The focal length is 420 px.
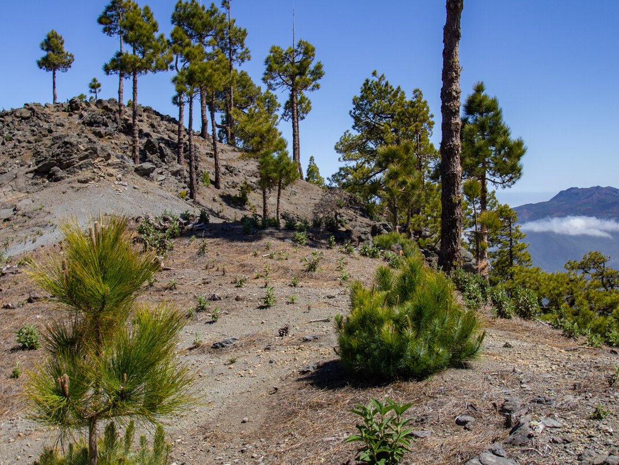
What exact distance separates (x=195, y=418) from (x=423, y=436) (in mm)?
2533

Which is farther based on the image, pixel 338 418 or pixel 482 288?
pixel 482 288

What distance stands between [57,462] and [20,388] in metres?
3.88

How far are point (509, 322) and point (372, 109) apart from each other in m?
18.8

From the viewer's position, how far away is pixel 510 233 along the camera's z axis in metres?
23.2

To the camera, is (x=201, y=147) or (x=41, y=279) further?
(x=201, y=147)

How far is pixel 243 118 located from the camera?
58.7 feet

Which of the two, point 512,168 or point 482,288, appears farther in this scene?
point 512,168

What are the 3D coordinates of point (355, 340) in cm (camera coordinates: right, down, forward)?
(49, 114, 441)

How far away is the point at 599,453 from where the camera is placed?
252 cm

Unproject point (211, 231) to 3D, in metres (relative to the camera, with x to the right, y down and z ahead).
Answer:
(-3.39, -0.05, 14.80)

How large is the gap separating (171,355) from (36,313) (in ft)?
25.2

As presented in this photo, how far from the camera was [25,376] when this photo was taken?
6240mm

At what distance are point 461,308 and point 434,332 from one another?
0.63 m

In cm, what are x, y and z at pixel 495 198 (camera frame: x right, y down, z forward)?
(1123, -206, 2463)

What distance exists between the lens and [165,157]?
2337 centimetres

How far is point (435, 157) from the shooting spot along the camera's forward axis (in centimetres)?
2067

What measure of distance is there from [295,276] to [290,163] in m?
7.78

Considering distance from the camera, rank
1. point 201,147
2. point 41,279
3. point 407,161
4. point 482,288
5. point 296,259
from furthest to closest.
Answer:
point 201,147, point 407,161, point 296,259, point 482,288, point 41,279

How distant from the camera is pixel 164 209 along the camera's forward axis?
1616 cm

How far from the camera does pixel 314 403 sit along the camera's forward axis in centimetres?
420

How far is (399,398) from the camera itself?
3899 millimetres

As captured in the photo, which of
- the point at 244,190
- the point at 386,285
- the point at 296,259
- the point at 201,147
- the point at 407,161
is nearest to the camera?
the point at 386,285
